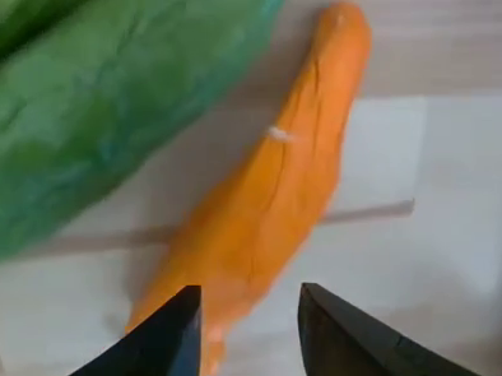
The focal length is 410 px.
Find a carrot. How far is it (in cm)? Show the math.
Position in the image: (264, 217)
Edges: (238, 167), (320, 220)
Size in the image = √((320 − 238)² + (220 − 167)²) = 98 px
True size ≈ 3.2 cm
Distance from the camera = focal length × true size / size in the image = 410 × 3.2 / 98 = 13.4 cm
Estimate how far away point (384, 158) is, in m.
0.15
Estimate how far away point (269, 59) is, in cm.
12.5
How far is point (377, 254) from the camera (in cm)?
16.5
